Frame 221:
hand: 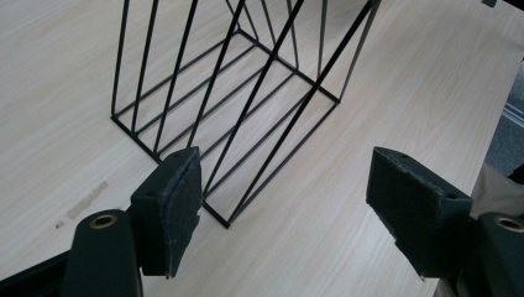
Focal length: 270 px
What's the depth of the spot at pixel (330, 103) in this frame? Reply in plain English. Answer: The z-distance from the camera to the spot at pixel (330, 103) is 12.6 inches.
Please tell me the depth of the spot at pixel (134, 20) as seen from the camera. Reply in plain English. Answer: The depth of the spot at pixel (134, 20) is 13.2 inches.
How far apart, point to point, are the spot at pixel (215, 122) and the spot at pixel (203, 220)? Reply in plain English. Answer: The spot at pixel (215, 122) and the spot at pixel (203, 220) are 4.1 inches apart.
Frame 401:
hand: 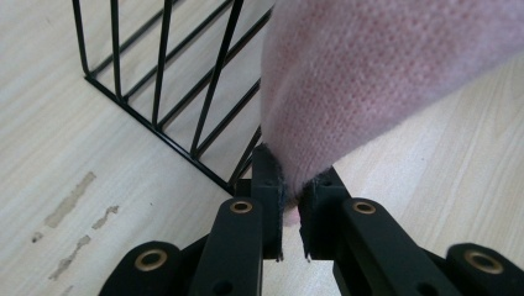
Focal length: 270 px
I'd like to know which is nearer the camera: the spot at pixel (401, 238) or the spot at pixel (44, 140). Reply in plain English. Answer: Of the spot at pixel (401, 238) and the spot at pixel (44, 140), the lower depth value goes to the spot at pixel (401, 238).
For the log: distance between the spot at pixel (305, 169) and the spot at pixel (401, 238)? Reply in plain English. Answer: The segment joining the spot at pixel (305, 169) and the spot at pixel (401, 238) has a length of 1.3 inches.
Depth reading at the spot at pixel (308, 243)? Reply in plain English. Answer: The camera depth at the spot at pixel (308, 243) is 3.3 inches.
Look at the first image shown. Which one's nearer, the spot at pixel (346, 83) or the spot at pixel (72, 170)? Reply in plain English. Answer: Of the spot at pixel (346, 83) and the spot at pixel (72, 170), the one in front from the camera's view is the spot at pixel (72, 170).
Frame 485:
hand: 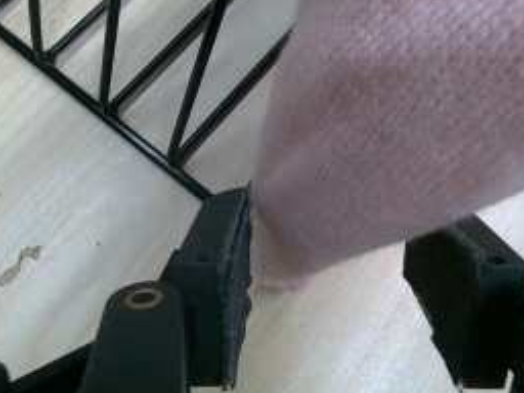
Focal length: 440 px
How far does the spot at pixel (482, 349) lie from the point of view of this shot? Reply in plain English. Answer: The spot at pixel (482, 349) sits 2.9 inches from the camera.
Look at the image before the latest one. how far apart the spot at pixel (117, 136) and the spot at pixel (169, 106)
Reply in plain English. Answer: The segment joining the spot at pixel (117, 136) and the spot at pixel (169, 106) has a length of 1.6 inches.
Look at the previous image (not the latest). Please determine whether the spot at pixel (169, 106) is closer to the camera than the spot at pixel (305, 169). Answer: no
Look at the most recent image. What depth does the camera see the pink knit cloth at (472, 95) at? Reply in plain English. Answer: The distance between the lens and the pink knit cloth at (472, 95) is 2.0 inches.
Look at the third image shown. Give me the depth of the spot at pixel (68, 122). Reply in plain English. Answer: The camera sees the spot at pixel (68, 122) at a depth of 6.9 inches.
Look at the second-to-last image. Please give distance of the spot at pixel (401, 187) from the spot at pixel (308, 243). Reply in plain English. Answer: Going straight from the spot at pixel (401, 187) to the spot at pixel (308, 243) covers 5.4 inches.
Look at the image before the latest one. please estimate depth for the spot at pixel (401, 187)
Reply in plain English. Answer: The spot at pixel (401, 187) appears at a camera distance of 7.5 inches.
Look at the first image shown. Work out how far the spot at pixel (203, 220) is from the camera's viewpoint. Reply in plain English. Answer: From where the picture was taken, the spot at pixel (203, 220) is about 9.4 inches away.
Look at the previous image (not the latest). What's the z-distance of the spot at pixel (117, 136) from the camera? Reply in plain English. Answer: The z-distance from the camera to the spot at pixel (117, 136) is 7.1 inches.
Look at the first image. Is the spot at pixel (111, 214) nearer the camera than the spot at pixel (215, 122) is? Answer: yes
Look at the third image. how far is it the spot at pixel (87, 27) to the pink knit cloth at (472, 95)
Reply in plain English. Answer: Taking depth into account, the spot at pixel (87, 27) and the pink knit cloth at (472, 95) are 6.8 inches apart.
